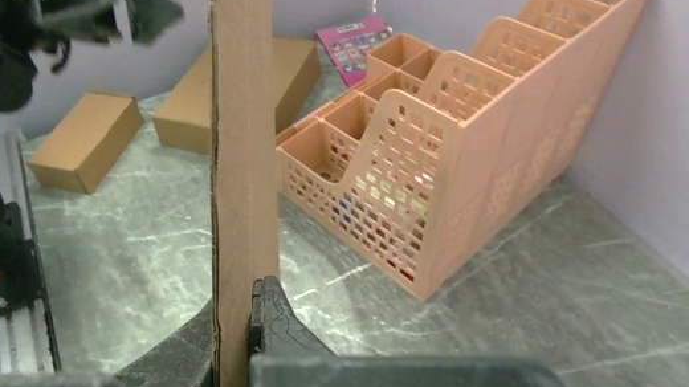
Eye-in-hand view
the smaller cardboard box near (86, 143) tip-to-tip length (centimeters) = 19
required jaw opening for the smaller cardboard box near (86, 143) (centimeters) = 11
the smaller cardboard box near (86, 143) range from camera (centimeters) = 80
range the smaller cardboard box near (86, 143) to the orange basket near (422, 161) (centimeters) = 54
